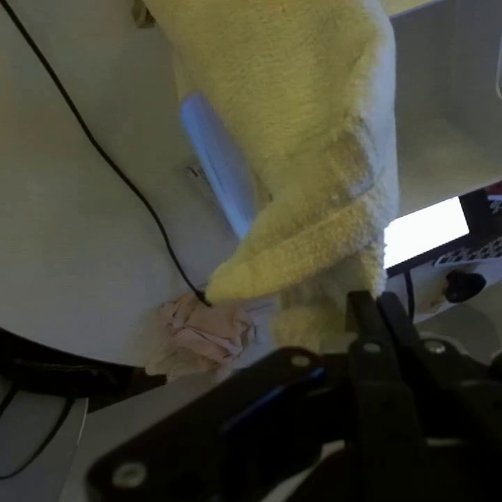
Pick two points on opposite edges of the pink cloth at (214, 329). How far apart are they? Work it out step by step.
Actual size ≈ 17.0 cm
Endpoints: (161, 308), (243, 341)
Size in the image = √((243 − 161)² + (341 − 308)²) = 88 px
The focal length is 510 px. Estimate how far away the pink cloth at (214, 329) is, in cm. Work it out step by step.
Distance from the camera = focal length × actual size / size in the image = 510 × 17.0 / 88 = 98.5 cm
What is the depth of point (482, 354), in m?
1.910
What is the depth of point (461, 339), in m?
2.001
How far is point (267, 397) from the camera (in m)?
0.106
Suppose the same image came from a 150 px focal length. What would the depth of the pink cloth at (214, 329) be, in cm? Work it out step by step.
Distance from the camera = focal length × actual size / size in the image = 150 × 17.0 / 88 = 29.0 cm
